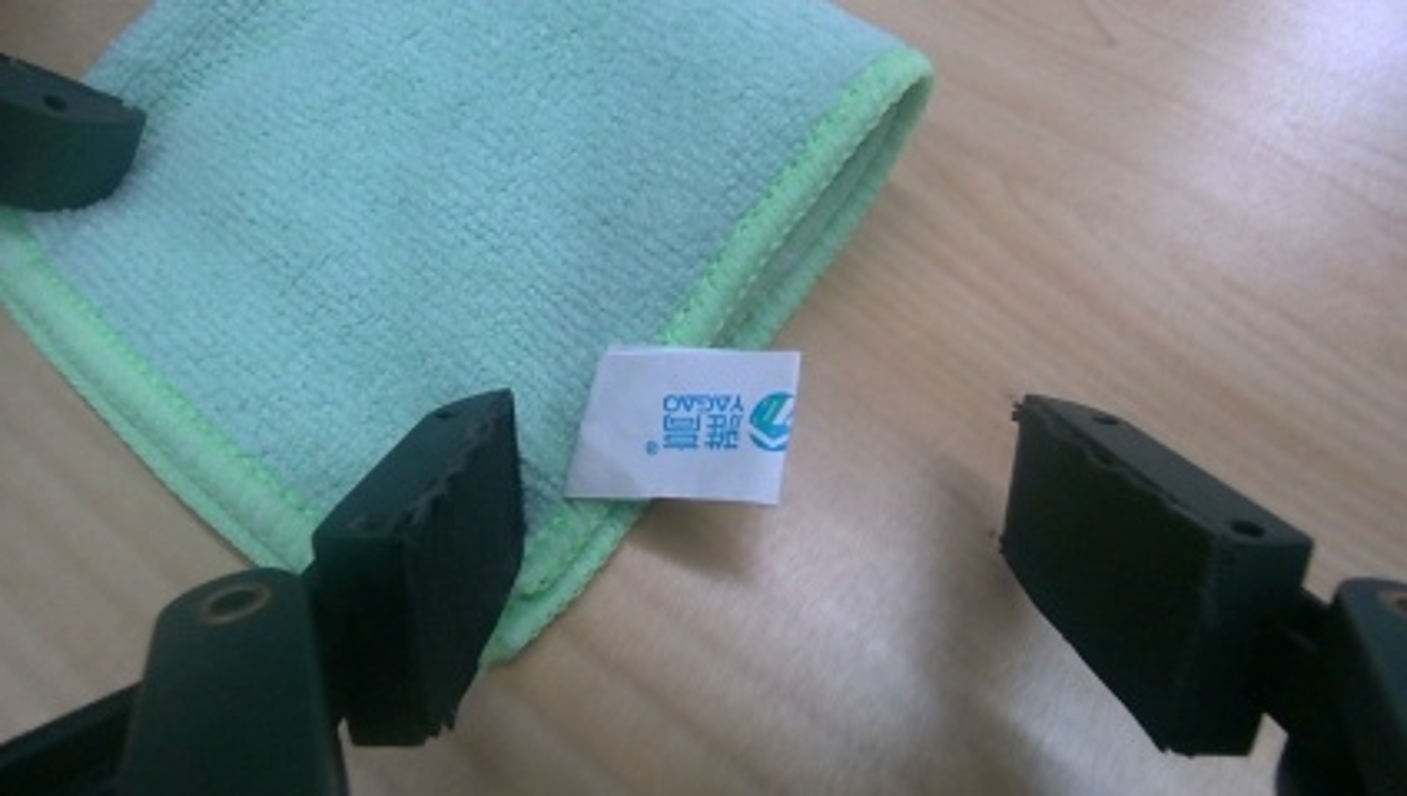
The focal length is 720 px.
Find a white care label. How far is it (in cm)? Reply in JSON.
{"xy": [685, 422], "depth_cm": 8.7}
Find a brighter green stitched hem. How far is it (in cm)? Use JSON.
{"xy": [217, 479], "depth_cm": 10.5}
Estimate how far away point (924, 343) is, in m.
0.12
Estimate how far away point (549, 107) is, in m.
0.10
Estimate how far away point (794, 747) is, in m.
0.10
